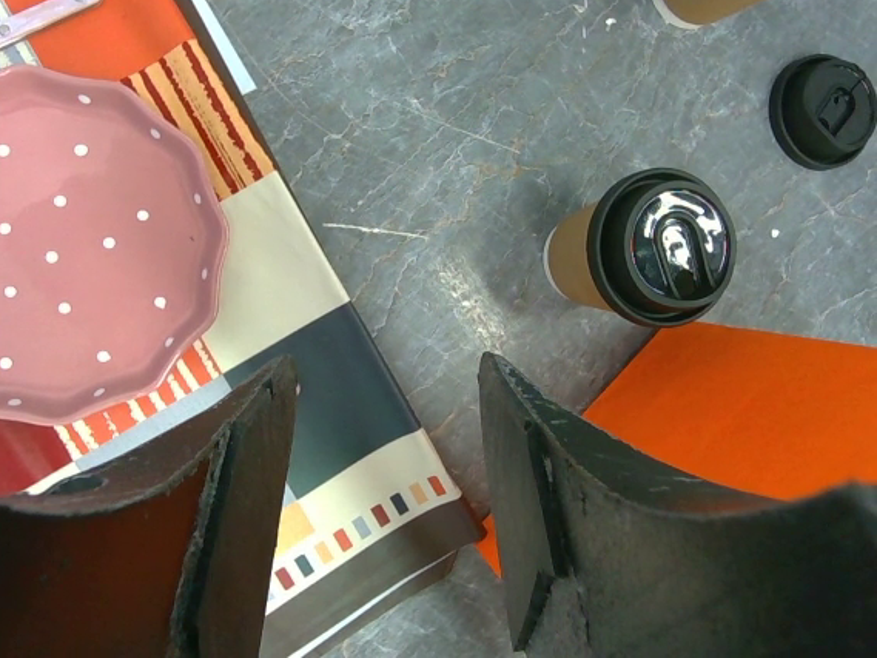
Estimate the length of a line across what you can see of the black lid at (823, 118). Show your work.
Real size ≈ 8.4 cm
Edges: (823, 56), (823, 168)
Size in the image = 168 − 56 = 112 px
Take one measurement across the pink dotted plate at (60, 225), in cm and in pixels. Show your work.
Real size ≈ 19.5 cm
Edges: (59, 74), (59, 423)
Size in the image = 423 − 74 = 349 px
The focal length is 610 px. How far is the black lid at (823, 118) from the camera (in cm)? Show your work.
Distance from the camera = focal length × real size ÷ size in the image = 610 × 8.4 ÷ 112 = 45.8 cm
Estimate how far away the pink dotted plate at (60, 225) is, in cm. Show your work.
Distance from the camera = focal length × real size ÷ size in the image = 610 × 19.5 ÷ 349 = 34.1 cm
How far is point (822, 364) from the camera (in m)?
0.30
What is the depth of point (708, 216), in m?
0.33
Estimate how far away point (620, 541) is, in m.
0.06
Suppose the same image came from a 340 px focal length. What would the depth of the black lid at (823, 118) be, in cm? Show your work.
Distance from the camera = focal length × real size ÷ size in the image = 340 × 8.4 ÷ 112 = 25.5 cm
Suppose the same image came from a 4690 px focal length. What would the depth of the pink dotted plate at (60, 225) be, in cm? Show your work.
Distance from the camera = focal length × real size ÷ size in the image = 4690 × 19.5 ÷ 349 = 262.0 cm
